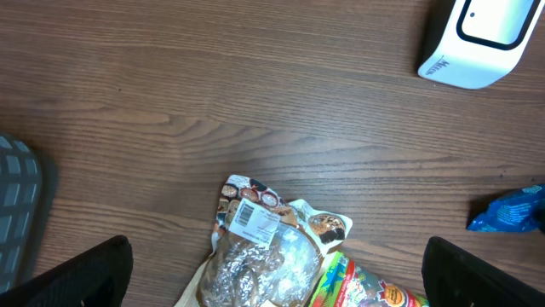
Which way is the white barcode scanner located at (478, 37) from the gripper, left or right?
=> right
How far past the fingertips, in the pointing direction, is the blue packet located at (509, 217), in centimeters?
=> about 18.6cm
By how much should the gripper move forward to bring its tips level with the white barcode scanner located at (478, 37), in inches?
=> about 10.0in
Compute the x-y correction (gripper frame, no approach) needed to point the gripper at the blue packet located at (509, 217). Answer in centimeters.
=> right: 27.7cm and down: 13.5cm
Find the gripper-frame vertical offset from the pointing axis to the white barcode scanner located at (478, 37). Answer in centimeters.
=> up: 5.5cm
